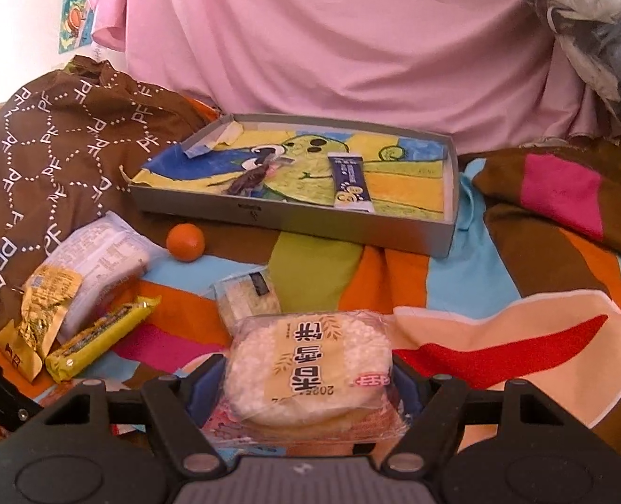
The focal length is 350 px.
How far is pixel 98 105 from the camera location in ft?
1.298

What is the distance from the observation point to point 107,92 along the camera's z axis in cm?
39.2

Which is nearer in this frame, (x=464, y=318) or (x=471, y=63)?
(x=464, y=318)

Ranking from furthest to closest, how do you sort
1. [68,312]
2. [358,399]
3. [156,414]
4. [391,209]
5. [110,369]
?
[391,209] > [68,312] > [110,369] > [358,399] > [156,414]

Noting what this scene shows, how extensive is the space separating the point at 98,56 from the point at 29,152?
1.254 ft

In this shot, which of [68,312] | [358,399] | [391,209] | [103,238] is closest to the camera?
[358,399]

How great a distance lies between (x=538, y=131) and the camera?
0.435 metres

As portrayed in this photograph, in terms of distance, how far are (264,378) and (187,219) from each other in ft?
0.925

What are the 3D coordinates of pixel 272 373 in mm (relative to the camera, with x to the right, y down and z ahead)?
(-14, 44, 120)

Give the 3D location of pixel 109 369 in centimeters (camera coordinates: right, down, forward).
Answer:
(-15.1, 8.6, 21.9)

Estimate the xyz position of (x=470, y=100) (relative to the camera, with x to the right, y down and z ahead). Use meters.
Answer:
(0.245, -0.237, 0.460)

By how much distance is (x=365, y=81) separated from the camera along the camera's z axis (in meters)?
0.488

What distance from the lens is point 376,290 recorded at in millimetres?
277

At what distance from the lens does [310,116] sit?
504 mm

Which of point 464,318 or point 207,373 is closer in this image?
point 207,373

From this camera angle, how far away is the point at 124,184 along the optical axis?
37.7 centimetres

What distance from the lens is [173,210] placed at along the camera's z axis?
0.355 metres

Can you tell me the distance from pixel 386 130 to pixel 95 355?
1.486ft

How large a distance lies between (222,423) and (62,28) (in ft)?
3.515

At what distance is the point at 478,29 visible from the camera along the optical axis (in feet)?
1.359

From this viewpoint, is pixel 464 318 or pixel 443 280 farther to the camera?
pixel 443 280

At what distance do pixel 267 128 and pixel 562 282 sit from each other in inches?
18.24

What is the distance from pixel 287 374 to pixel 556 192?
0.298 meters
